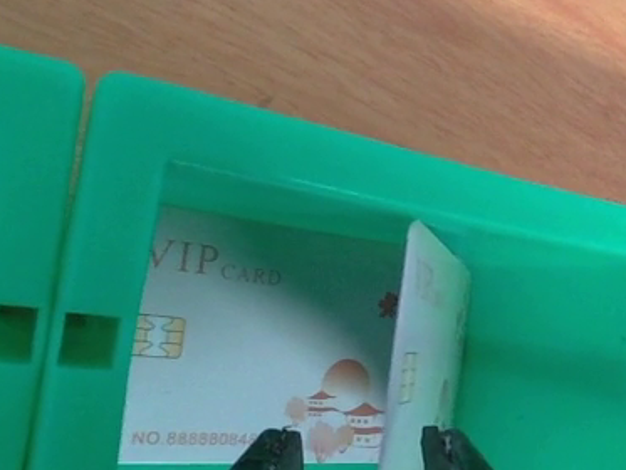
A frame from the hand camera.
What depth does the camera see point [563, 467] at?
(A) 86 mm
(B) 143 mm
(B)
What distance separates point [527, 250] from point [605, 449]?
(A) 8 mm
(B) 25 mm
(C) 14 mm
(D) 46 mm
(D)
Point [29, 301] and point [383, 284]: distance?
(A) 310 mm
(B) 171 mm
(C) 94 mm
(C)
